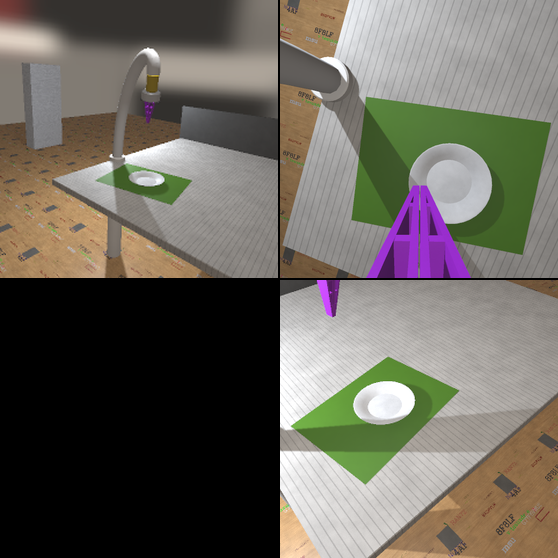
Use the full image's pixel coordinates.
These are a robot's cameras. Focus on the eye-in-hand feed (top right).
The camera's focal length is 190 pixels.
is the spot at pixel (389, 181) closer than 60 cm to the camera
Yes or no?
yes
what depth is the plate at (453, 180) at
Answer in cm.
about 39.0 cm
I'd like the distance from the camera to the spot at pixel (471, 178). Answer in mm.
about 385 mm
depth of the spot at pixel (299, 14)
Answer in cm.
about 105.6 cm
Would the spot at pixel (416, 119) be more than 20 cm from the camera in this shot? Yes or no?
yes
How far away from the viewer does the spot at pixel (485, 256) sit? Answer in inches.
about 15.8 in
